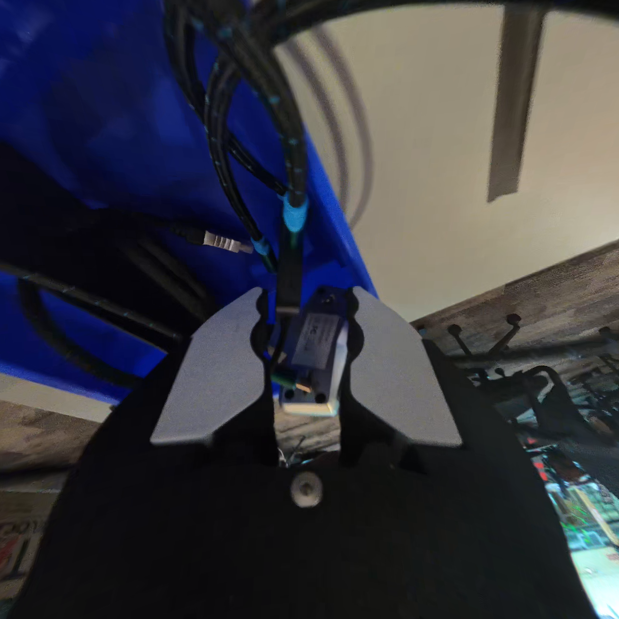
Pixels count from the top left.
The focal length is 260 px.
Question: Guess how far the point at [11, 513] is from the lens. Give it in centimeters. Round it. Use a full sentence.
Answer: From where the picture was taken, the point at [11, 513] is about 238 centimeters away.

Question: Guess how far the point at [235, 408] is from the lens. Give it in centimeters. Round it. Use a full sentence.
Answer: From where the picture was taken, the point at [235, 408] is about 7 centimeters away.

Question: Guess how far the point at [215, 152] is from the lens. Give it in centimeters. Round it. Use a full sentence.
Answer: From where the picture was taken, the point at [215, 152] is about 10 centimeters away.

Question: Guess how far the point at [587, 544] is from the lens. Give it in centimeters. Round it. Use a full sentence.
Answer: From where the picture was taken, the point at [587, 544] is about 404 centimeters away.

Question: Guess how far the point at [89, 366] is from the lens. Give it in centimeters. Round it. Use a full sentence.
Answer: From where the picture was taken, the point at [89, 366] is about 13 centimeters away.

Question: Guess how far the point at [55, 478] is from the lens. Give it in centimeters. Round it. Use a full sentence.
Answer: From where the picture was taken, the point at [55, 478] is about 247 centimeters away.

